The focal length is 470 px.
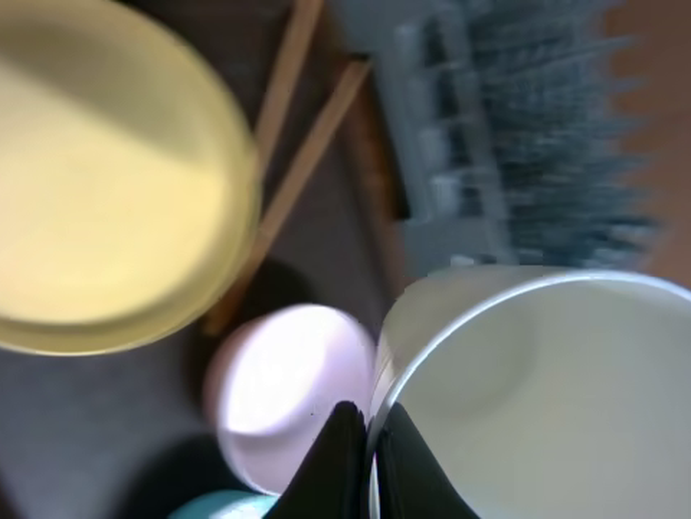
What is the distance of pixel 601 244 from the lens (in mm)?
617

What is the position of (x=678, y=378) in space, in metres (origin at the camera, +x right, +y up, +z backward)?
(0.080, -0.029, -0.109)

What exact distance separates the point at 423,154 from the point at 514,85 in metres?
0.252

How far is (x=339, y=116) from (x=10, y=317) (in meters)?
0.265

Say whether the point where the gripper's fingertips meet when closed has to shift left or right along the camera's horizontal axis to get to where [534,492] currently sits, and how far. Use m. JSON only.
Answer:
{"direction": "right", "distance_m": 0.049}

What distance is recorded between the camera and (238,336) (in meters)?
0.308

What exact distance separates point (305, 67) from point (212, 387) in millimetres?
245

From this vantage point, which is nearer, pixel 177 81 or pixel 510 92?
pixel 177 81

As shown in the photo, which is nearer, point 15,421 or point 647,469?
point 647,469

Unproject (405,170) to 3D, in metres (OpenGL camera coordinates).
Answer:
(0.052, 0.076, -0.400)

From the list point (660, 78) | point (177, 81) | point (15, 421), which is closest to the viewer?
point (15, 421)

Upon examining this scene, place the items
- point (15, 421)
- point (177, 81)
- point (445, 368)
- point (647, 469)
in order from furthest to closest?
1. point (177, 81)
2. point (15, 421)
3. point (445, 368)
4. point (647, 469)

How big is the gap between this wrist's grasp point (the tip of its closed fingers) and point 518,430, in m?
0.066

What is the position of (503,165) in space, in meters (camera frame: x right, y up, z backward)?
(0.183, 0.110, -0.537)

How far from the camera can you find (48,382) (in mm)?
247

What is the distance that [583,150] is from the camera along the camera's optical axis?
672 mm

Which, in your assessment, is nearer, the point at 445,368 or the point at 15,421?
the point at 445,368

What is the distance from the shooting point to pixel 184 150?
296 millimetres

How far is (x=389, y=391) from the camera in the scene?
0.084 meters

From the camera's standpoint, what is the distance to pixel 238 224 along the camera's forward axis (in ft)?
1.000

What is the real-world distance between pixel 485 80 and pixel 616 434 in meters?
0.469

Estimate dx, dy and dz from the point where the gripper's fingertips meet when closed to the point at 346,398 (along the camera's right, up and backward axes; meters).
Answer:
(-0.002, -0.068, -0.249)

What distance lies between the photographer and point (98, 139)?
0.264 m

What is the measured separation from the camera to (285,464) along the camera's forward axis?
31.1cm

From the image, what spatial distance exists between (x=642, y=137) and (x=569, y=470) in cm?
79.4

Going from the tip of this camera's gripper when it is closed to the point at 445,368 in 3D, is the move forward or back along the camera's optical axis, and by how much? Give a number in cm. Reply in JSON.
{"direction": "forward", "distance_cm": 5.0}

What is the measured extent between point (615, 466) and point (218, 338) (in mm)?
246
